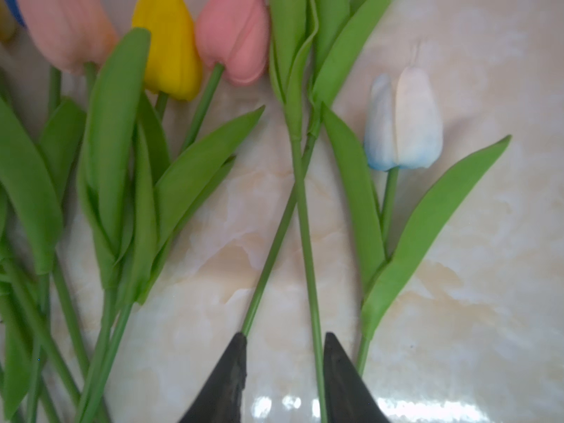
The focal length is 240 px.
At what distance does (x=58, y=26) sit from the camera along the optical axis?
0.106 meters

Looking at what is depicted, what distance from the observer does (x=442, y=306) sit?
0.422ft

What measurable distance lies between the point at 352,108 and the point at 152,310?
162 millimetres

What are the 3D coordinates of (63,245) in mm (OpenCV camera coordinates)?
(-138, 20, 150)

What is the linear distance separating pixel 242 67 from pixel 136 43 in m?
0.045

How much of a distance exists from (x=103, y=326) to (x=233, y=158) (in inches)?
4.39

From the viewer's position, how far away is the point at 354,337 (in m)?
0.133

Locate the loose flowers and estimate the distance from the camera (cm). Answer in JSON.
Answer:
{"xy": [118, 165], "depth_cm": 11.0}

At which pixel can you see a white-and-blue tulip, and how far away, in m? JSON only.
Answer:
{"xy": [404, 121], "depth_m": 0.100}

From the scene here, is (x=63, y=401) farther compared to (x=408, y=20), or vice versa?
(x=63, y=401)

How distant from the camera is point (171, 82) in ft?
0.383

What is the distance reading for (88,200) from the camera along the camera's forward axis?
0.115 metres

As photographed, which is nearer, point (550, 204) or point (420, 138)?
point (420, 138)

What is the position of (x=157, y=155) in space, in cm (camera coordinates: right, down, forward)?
(-6.4, -2.6, 12.1)

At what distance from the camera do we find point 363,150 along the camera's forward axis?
0.114m

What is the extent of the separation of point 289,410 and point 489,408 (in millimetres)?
108

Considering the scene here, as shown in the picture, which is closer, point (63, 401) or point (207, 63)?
point (207, 63)

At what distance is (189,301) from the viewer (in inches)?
5.60

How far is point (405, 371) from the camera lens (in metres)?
0.130
